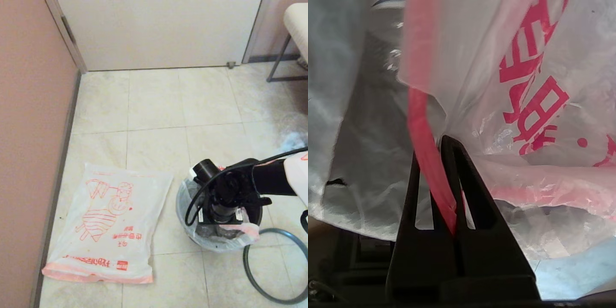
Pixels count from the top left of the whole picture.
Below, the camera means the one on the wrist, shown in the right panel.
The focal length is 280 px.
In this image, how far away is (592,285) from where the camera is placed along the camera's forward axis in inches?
40.20

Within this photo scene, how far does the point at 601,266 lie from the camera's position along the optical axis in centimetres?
92.1

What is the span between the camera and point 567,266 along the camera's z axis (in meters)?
0.901

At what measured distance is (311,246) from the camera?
535 millimetres
